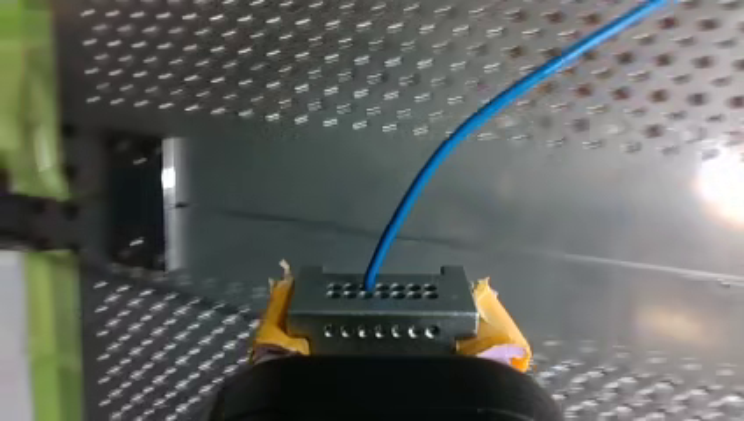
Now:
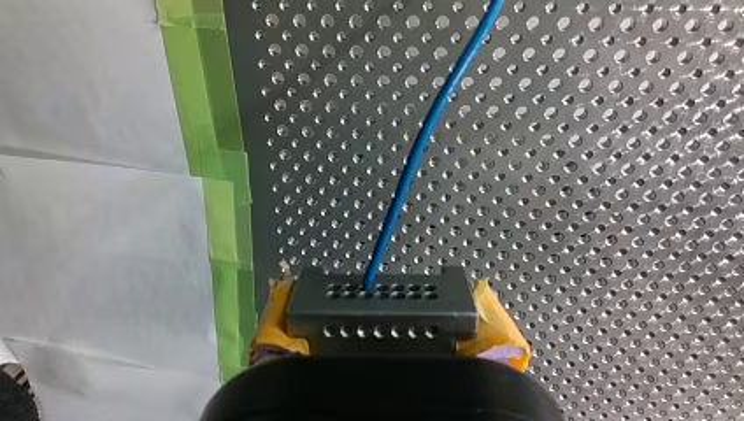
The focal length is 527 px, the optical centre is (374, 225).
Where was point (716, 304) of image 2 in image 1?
out of view
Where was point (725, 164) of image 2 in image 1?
out of view
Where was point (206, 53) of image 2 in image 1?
[57, 385]
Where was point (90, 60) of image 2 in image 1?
out of view
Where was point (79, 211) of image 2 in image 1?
out of view
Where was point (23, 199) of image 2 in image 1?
out of view
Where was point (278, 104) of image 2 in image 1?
out of view
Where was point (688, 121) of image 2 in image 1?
out of view
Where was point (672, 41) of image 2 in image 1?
out of view
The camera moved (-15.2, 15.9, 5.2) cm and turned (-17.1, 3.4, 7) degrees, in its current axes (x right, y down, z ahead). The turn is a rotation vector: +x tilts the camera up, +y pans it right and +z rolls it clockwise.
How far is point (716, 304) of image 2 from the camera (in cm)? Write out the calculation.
Same point in image 1: out of view, so can't triangulate
Depth: about 43.2 cm
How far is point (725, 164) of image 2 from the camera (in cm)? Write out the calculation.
Same point in image 1: out of view, so can't triangulate
Depth: about 37.8 cm
